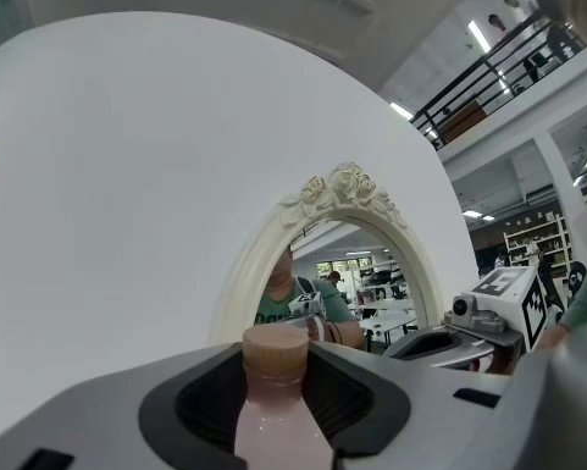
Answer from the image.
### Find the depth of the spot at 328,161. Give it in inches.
15

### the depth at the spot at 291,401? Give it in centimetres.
9

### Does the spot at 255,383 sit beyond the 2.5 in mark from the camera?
yep

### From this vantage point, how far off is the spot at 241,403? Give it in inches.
3

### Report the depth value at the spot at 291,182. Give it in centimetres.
31

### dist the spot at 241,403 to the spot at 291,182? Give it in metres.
0.30

